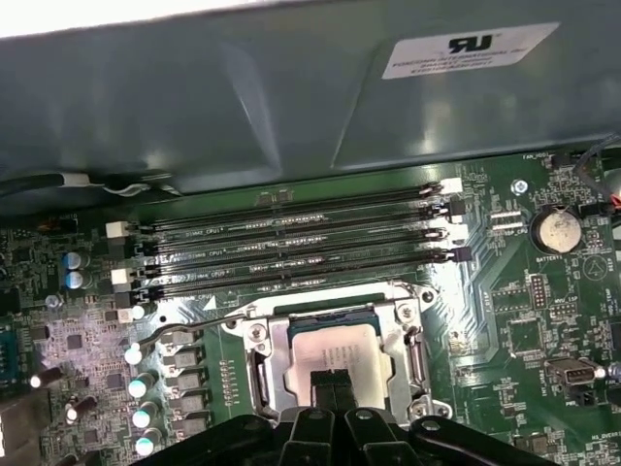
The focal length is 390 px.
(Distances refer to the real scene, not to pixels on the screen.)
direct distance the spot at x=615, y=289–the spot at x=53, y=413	27.7 centimeters
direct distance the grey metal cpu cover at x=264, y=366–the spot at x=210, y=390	3.0 centimeters
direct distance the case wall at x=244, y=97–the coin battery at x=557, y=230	16.4 centimeters
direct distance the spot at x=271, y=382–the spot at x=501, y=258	12.4 centimeters
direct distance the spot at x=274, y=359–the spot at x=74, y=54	14.4 centimeters
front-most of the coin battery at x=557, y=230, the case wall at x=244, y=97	the case wall
